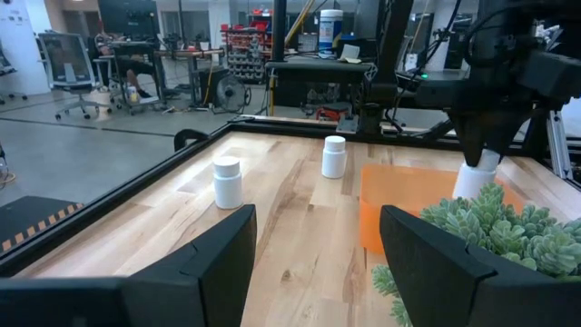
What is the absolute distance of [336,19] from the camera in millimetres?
1319

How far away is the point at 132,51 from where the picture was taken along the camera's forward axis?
10.891 ft

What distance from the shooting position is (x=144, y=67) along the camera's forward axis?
136.21 inches

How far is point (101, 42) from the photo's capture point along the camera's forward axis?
3257mm

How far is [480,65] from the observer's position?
0.30 meters

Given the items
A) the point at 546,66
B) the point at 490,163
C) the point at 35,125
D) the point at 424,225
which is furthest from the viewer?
the point at 35,125

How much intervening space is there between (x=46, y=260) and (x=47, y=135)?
3.30 metres

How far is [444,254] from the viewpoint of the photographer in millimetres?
68

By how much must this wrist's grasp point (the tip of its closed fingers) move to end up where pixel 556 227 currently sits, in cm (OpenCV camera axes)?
(14.0, 1.6, 5.7)

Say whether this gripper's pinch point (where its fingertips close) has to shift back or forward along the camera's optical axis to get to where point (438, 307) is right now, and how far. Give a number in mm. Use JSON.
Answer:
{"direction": "back", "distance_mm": 39}

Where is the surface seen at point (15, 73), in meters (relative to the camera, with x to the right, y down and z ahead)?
(-3.537, -1.190, 3.717)

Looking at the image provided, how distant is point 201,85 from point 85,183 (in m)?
1.91

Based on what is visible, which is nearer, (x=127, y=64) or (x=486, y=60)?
(x=486, y=60)

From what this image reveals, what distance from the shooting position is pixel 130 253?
0.32 m

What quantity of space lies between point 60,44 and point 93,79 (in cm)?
41.8

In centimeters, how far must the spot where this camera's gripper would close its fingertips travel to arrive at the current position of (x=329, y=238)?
26.6

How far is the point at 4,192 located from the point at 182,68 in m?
2.39

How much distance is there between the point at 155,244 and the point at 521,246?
0.34 m

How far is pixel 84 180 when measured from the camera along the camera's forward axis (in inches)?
80.88

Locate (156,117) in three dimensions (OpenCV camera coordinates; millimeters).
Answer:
(-1552, -555, 3329)

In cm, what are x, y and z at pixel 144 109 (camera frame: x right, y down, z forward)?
(-182.8, -70.2, 360.5)

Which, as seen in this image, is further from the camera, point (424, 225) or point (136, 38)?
point (136, 38)

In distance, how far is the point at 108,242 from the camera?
1.102 feet

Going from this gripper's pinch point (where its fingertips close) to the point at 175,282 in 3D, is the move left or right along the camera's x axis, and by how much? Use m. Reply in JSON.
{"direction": "left", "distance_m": 0.032}

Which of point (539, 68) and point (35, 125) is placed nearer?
point (539, 68)

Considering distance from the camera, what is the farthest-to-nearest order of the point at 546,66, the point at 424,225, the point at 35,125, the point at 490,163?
1. the point at 35,125
2. the point at 490,163
3. the point at 546,66
4. the point at 424,225

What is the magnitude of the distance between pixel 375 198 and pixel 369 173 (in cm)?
5.7
